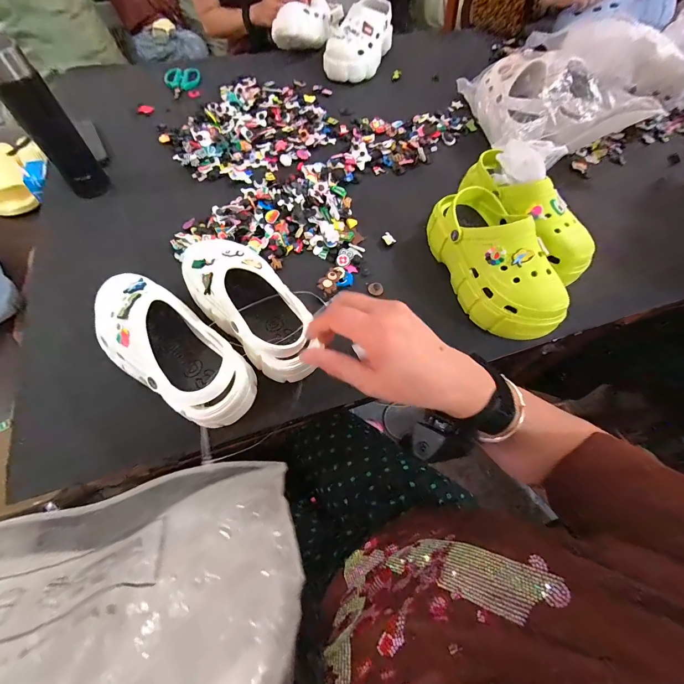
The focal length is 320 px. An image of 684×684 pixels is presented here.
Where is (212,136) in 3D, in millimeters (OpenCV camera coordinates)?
(-265, -419, 644)

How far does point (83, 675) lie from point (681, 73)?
3.886ft

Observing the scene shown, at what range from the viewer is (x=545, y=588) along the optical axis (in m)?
0.203

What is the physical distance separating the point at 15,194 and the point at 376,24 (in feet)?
3.029

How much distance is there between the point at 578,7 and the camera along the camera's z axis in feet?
2.554

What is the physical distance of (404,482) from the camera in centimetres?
50.4

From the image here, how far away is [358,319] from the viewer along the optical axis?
0.795ft

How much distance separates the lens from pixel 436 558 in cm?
27.1

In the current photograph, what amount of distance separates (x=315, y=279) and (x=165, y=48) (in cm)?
212.3

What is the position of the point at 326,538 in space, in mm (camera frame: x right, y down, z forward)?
(-24, 304, 488)

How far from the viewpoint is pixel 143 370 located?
0.360 m

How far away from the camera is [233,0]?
86.6 centimetres

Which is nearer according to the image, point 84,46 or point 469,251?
point 469,251

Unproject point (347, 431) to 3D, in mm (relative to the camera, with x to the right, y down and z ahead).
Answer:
(10, 165, 582)

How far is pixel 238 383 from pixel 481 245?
376 millimetres

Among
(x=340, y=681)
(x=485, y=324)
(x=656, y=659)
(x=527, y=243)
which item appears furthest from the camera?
(x=485, y=324)

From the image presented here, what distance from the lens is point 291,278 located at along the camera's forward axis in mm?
516

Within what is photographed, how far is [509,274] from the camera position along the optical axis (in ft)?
1.417

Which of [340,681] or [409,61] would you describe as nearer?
[340,681]

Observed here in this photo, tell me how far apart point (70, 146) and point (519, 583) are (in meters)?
0.813

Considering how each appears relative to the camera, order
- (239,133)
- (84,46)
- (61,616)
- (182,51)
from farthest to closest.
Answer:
1. (182,51)
2. (84,46)
3. (239,133)
4. (61,616)

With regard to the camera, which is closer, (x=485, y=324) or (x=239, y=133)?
(x=485, y=324)

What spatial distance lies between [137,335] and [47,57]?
1.983 meters
